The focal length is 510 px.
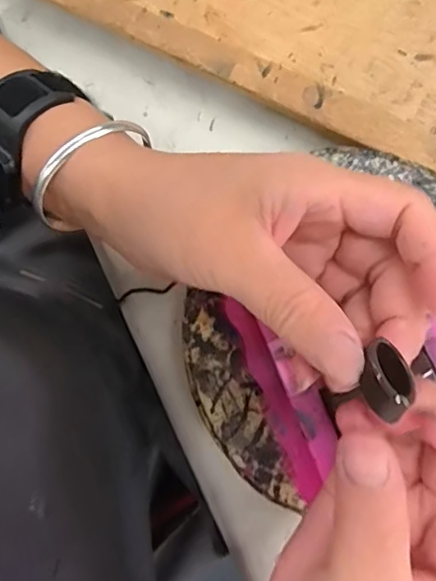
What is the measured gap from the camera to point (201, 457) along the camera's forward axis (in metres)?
0.370

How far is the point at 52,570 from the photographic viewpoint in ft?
0.783

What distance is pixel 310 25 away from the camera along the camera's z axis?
0.302 meters

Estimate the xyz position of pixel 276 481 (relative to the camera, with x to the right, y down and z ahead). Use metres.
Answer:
(0.031, 0.087, 0.300)

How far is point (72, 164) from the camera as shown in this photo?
201 mm

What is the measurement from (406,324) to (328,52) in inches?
8.34

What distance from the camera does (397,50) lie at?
0.300 meters

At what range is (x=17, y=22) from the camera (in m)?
0.354

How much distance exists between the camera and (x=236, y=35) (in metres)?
0.304

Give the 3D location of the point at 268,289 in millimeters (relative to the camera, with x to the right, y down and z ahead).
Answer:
(17, -4, 166)

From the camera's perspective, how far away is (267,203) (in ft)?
0.574

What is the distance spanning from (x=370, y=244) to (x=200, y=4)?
222 millimetres

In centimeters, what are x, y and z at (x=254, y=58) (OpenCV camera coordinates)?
(2.5, -15.4, 30.5)

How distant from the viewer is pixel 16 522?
219mm
